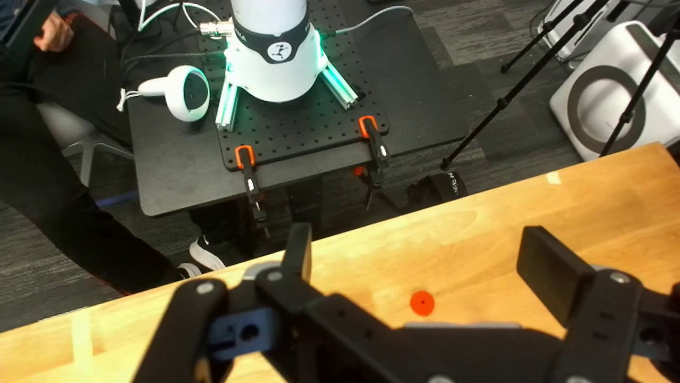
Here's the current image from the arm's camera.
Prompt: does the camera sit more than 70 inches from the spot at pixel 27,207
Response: No

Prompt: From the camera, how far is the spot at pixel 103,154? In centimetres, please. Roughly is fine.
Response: Around 144 centimetres

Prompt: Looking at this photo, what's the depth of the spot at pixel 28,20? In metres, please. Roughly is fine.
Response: Around 0.72 metres

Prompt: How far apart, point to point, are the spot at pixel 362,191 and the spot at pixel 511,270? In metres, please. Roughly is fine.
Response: Around 0.83 metres

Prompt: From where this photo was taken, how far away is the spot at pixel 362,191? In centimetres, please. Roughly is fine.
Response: Around 144 centimetres

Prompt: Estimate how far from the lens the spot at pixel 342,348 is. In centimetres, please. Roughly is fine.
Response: Around 8 centimetres

